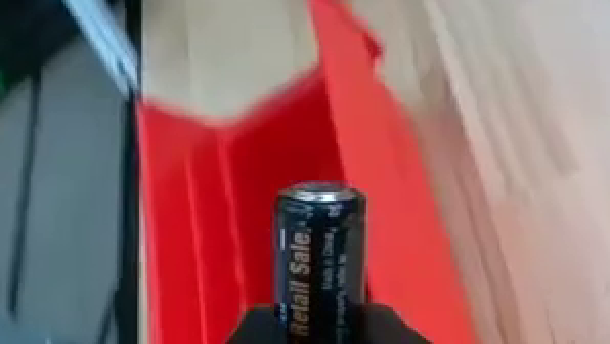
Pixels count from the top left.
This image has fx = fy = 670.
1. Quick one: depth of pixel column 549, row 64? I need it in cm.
31.7 centimetres
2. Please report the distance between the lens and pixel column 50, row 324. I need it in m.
0.462 metres
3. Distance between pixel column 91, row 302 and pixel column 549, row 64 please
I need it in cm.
32.0 centimetres
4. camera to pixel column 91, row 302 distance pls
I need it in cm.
44.4 centimetres
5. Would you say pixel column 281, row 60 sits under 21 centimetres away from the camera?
no
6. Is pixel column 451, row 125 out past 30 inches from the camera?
no
